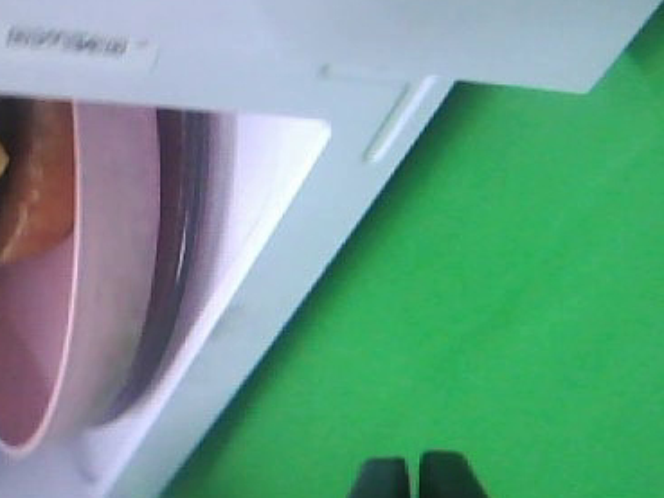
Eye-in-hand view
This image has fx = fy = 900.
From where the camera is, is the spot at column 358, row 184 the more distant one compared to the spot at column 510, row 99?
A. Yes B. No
B

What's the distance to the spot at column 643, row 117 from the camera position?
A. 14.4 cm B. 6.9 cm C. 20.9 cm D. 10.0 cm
C

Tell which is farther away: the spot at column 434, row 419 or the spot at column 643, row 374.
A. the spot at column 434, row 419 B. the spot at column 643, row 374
A

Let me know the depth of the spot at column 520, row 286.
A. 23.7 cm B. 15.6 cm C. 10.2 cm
A

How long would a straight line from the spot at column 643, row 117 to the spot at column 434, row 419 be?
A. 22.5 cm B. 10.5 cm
B

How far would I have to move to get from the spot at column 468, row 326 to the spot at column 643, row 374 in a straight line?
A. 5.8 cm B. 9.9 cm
A

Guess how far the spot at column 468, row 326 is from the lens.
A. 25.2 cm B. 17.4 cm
A

